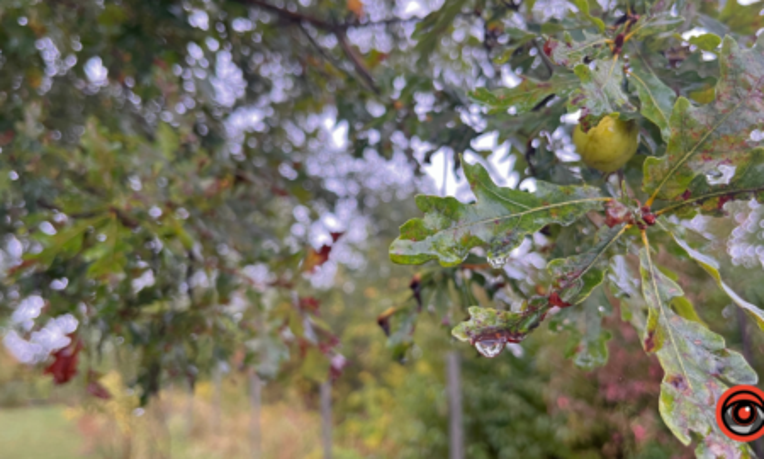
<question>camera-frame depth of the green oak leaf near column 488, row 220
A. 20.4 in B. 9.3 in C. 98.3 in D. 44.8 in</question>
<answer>B</answer>
